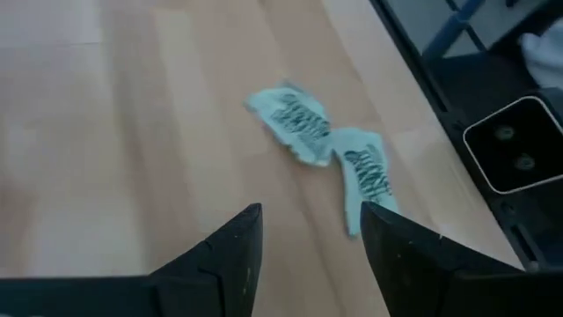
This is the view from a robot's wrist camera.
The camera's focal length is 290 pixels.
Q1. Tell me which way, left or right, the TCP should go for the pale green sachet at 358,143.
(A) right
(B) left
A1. A

